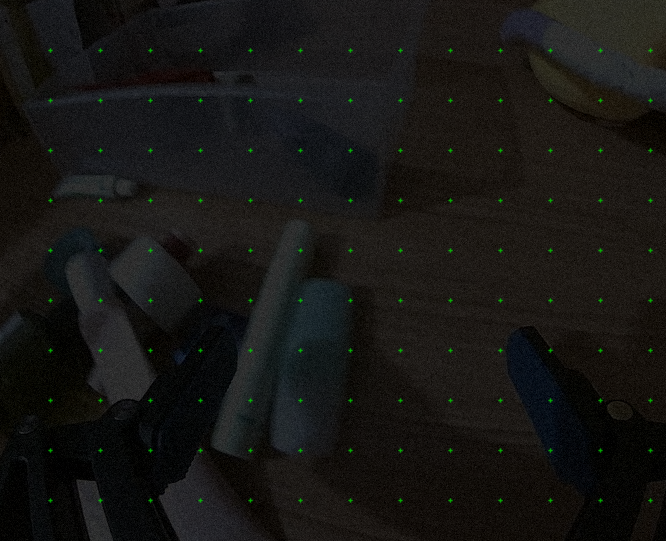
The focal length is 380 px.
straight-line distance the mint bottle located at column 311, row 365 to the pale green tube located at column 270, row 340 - 0.020 meters
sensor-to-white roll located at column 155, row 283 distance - 0.141 meters
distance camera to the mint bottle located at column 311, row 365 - 0.135 meters
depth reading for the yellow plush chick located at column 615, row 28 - 0.146 meters
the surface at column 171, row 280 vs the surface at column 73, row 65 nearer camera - the surface at column 171, row 280
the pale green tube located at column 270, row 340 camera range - 0.144 meters
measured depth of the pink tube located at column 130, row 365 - 0.124 meters
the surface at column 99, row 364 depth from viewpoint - 0.128 meters
